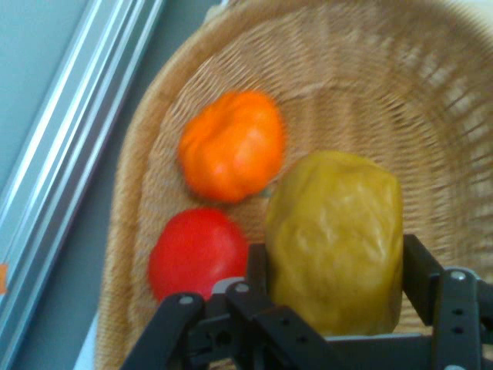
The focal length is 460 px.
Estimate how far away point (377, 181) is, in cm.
16.6
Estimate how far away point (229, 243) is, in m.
0.30
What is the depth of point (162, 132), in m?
0.35
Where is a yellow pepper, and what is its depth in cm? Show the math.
Location: (335, 240)
Opposite edges: (266, 243), (403, 243)
Size in the image = 403 - 266 = 137 px
Real size: about 4.8 cm
Depth = focal length * real size / size in the image = 460 * 4.8 / 137 = 16.1 cm
